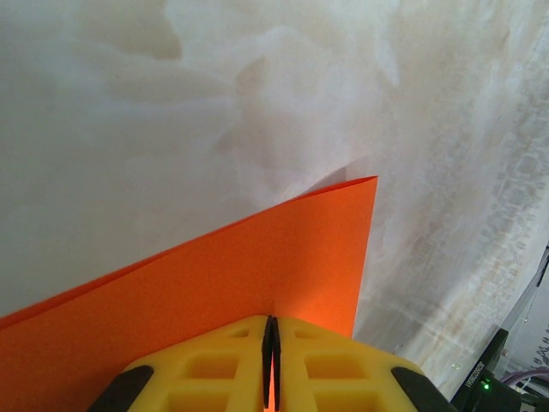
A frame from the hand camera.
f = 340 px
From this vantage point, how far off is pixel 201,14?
about 55 millimetres

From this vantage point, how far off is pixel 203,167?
about 65 millimetres

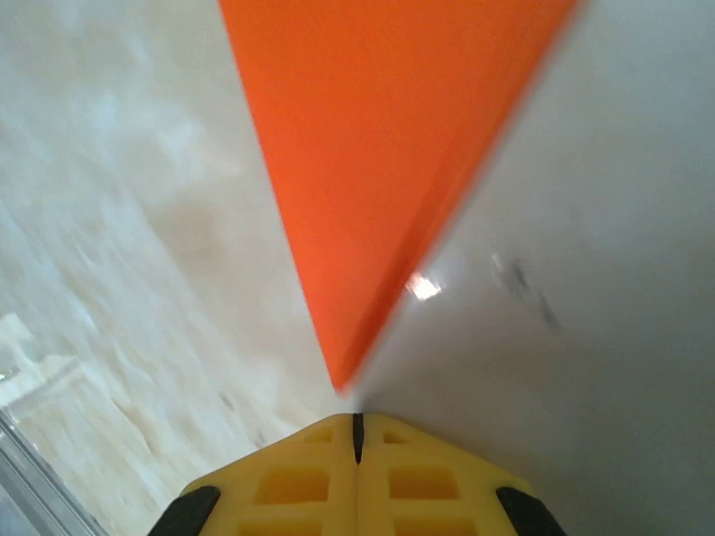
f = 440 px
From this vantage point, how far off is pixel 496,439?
about 78 millimetres

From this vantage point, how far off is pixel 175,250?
about 111 millimetres

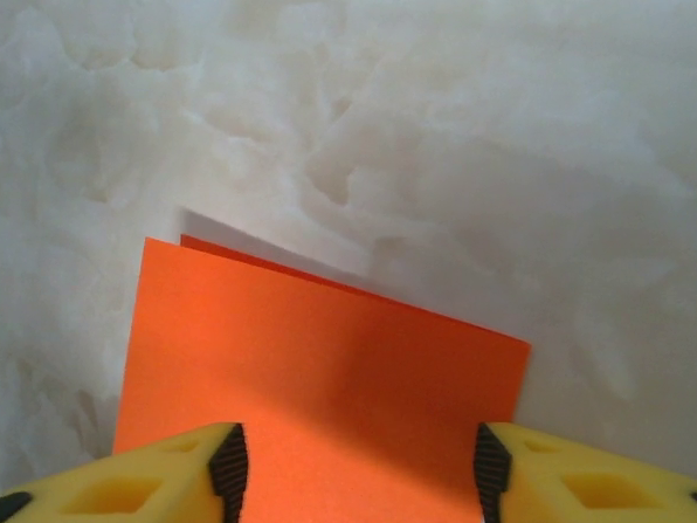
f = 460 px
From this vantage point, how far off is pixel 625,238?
about 83 millimetres

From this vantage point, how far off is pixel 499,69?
about 93 millimetres

